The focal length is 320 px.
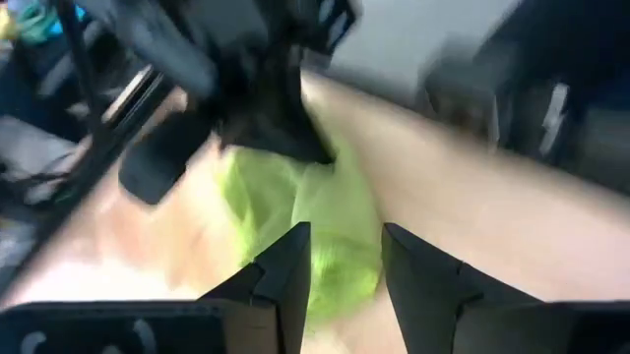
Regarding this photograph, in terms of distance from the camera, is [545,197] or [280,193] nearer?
[545,197]

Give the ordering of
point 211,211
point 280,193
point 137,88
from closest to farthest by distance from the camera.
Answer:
point 280,193 → point 211,211 → point 137,88

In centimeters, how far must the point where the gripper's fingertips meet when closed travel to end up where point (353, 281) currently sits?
10.0

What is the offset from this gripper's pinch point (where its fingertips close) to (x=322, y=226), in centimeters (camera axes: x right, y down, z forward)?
(-0.7, 1.1, 10.1)

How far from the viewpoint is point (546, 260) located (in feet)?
0.528

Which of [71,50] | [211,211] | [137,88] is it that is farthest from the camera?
[137,88]

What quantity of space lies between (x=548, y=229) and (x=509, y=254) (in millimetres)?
24

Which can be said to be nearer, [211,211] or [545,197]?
[545,197]

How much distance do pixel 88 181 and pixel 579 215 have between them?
22.14 inches

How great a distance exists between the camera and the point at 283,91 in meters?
0.216

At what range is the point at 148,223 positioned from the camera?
349mm

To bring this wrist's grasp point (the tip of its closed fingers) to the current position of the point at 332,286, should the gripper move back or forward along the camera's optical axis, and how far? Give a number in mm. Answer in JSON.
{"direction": "forward", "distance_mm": 90}

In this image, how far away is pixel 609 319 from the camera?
0.114ft

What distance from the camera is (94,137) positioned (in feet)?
1.482

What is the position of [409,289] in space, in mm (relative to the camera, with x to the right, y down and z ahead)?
(23, 28, 80)

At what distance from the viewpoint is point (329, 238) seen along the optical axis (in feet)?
0.676

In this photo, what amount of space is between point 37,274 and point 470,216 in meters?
0.523

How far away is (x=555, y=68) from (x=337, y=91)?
6.66 inches

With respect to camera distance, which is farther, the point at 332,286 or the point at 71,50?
the point at 71,50

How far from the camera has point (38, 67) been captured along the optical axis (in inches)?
28.26

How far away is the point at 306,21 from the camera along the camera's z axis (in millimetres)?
180

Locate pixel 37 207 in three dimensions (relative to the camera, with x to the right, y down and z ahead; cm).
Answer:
(-40.4, 4.0, 45.5)

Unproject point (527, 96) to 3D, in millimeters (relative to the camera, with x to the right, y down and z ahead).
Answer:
(132, -53, 199)

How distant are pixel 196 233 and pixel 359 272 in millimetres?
175

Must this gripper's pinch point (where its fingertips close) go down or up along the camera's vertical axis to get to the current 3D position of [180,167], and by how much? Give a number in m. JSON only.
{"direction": "up", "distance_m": 0.026}

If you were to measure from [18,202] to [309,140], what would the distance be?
46.5 centimetres

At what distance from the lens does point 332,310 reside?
201 millimetres
